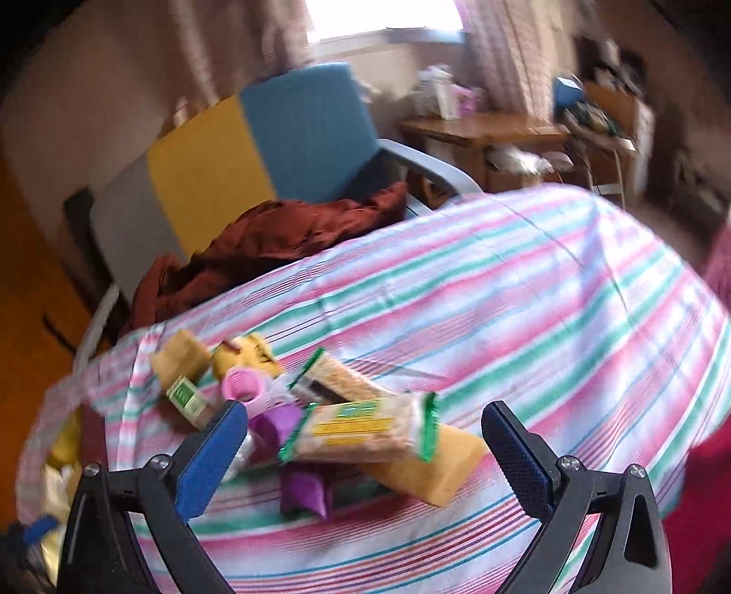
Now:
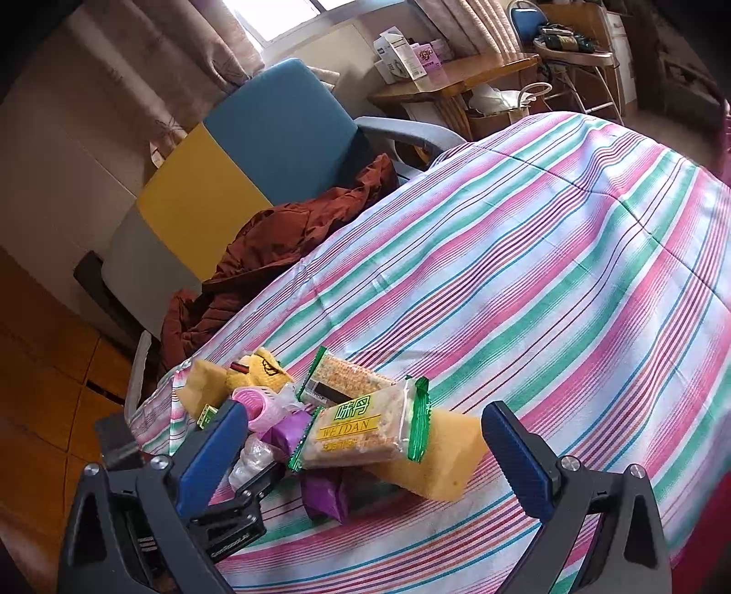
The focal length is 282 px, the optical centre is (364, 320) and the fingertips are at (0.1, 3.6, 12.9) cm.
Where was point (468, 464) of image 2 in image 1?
[462, 473]
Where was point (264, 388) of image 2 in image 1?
[261, 373]
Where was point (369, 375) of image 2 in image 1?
[368, 382]
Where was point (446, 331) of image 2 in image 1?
[444, 358]
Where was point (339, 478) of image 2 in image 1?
[332, 475]
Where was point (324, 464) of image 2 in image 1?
[319, 458]
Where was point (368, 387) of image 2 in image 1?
[367, 393]
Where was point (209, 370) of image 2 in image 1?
[193, 343]
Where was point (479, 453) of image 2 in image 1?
[470, 467]
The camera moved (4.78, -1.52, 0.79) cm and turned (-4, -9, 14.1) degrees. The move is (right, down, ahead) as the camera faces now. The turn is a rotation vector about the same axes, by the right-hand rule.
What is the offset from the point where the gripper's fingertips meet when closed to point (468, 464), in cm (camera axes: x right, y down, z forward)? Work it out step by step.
In image 1: (462, 473)
Lens distortion: too large to triangulate
Estimated depth ≈ 13.8 cm
Right of the camera ≈ 5.9 cm
Down from the camera ≈ 8.2 cm
From the fingertips = (right, down, depth) - fingertips = (5.9, 8.2, 13.8) - (0.1, 3.6, 12.9) = (5.8, 4.6, 0.9) cm
Between the fingers? no
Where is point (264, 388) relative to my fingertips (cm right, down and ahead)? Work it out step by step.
In image 1: (261, 373)
Lens distortion: small
Corrected for the turn = (261, 373) rotated by (4, 9, -14.1) degrees = (322, 368)
Parallax in x = 322 - 264 = 58 px
Pixels from centre = 322 - 364 = -42 px
Depth = (focal length × move right - pixels from centre × move ahead) / parallax = (282 × 4.78 - (-42) × 0.79) / 58 = (1347.96 - (-33.18)) / 58 = 1381.14 / 58 = 23.8 cm
Right of the camera ≈ -9.0 cm
Down from the camera ≈ 6.1 cm
From the fingertips = (right, down, depth) - fingertips = (-9.0, 6.1, 23.8) - (0.1, 3.6, 12.9) = (-9.1, 2.5, 10.9) cm
Between the fingers? no
